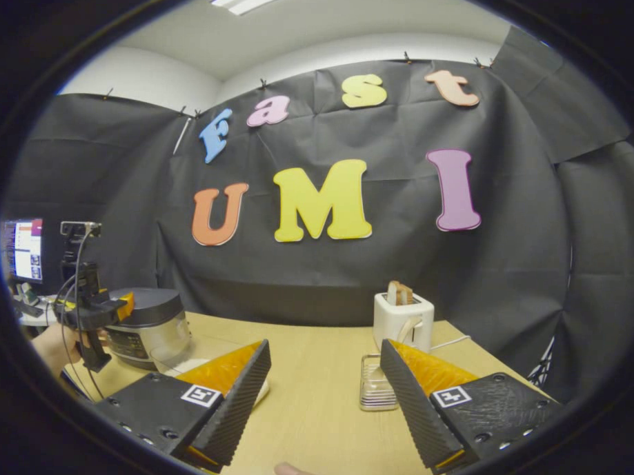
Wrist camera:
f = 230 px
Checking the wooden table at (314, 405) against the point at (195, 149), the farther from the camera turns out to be the point at (195, 149).
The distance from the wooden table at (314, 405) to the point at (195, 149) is 1410 mm.
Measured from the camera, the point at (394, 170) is 687 mm away.
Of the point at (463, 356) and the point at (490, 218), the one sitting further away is the point at (490, 218).
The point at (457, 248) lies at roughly 615 mm from the camera.
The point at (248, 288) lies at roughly 837 mm from the camera.
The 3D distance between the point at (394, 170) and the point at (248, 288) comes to 715 mm.
